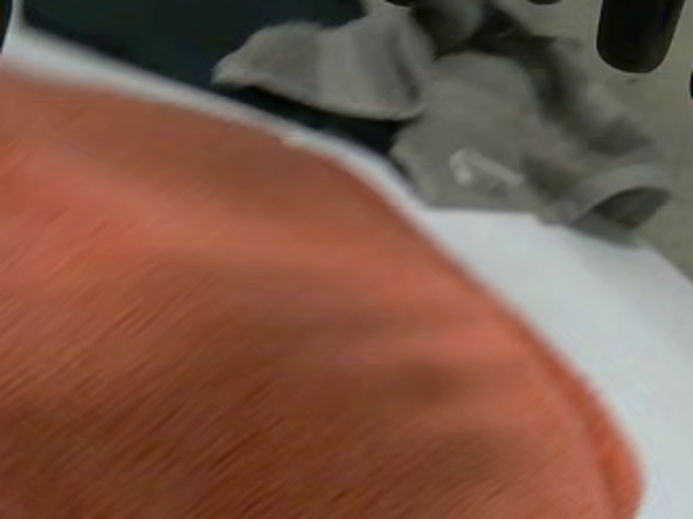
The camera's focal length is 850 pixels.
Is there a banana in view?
No, there is no banana in view.
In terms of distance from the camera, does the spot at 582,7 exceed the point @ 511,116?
yes
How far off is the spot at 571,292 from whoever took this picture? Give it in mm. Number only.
502
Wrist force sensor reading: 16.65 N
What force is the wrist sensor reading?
16.65 N
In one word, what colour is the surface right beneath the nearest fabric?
White
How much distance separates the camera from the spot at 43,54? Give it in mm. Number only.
412
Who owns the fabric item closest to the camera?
Can't tell from the photo
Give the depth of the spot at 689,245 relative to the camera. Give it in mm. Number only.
692
